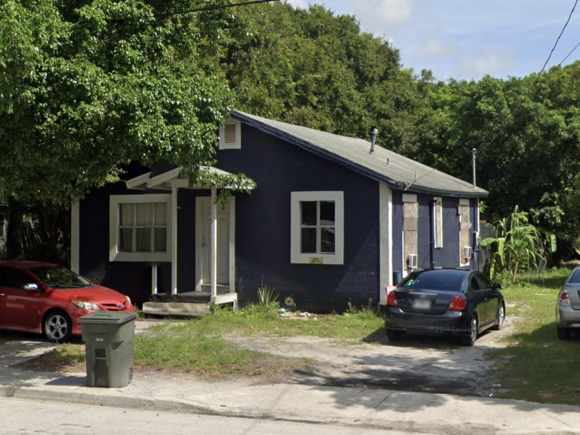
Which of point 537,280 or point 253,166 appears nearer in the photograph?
point 253,166

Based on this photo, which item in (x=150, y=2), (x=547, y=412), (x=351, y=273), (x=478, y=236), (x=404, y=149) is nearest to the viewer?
(x=547, y=412)

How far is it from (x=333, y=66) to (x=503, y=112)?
1130 cm

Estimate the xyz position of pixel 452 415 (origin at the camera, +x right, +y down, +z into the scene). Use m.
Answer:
(1.93, 2.36, 8.41)

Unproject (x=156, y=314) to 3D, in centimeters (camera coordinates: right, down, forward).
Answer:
(-312, 227, 1642)

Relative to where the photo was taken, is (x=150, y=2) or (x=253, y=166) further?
(x=253, y=166)

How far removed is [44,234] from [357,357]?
509 inches

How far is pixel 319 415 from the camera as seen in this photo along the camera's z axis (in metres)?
8.55

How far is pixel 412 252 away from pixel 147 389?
916 cm

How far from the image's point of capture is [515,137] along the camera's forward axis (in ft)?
93.4

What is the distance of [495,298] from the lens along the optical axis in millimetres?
14245

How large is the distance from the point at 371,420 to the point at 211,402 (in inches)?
83.6

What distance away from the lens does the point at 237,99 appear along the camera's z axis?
2709 cm

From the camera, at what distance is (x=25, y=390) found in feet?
31.6

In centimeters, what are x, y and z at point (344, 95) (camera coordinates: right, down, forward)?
(285, -634, 3671)

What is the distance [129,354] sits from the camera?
9915 millimetres

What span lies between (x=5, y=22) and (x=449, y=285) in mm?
8536

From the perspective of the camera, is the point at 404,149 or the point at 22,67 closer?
the point at 22,67

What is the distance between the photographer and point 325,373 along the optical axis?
10.8 m

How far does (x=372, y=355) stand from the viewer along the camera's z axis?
12.1 m

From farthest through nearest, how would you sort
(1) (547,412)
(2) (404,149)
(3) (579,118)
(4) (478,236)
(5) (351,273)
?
(2) (404,149)
(3) (579,118)
(4) (478,236)
(5) (351,273)
(1) (547,412)

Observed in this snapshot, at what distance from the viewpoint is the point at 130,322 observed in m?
9.90

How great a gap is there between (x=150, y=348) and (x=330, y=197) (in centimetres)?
615
